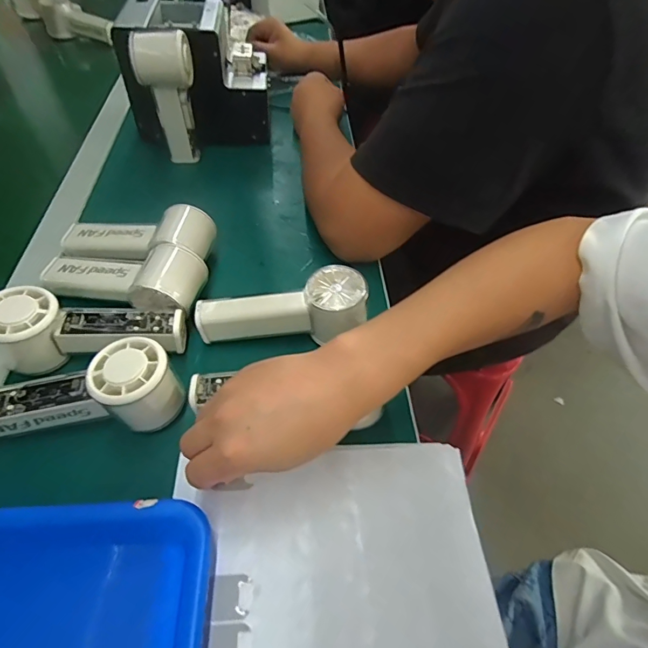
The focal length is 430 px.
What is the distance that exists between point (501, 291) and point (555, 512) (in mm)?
1071

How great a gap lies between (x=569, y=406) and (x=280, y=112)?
3.469ft

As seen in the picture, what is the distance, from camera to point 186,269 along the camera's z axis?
396 millimetres

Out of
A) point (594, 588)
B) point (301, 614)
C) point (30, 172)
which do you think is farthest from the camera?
point (30, 172)

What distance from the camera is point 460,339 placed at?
0.295 m

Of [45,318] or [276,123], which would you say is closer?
[45,318]

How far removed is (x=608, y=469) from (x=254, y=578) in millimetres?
1167

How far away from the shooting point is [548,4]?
312mm

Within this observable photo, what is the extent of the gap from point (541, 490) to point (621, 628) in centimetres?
85.3

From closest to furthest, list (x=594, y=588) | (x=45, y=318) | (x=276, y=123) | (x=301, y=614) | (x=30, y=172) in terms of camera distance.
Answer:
(x=301, y=614) < (x=45, y=318) < (x=594, y=588) < (x=276, y=123) < (x=30, y=172)

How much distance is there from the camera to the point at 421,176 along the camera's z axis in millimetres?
396

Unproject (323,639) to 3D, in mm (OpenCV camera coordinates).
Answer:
(0, 195, 264)

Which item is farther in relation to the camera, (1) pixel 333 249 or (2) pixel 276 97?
(2) pixel 276 97

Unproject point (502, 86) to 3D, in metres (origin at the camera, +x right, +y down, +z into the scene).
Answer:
(0.141, -0.188, 0.339)

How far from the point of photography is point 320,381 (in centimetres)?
26.2

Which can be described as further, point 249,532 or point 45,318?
point 45,318

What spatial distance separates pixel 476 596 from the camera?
0.279 metres

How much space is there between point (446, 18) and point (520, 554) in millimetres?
1168

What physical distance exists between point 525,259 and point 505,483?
1.036 metres

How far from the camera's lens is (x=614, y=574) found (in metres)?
0.424

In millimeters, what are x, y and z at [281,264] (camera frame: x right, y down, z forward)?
(-48, -67, 483)

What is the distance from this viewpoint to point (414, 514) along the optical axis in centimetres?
30.9

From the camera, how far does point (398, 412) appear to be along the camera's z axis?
1.199ft
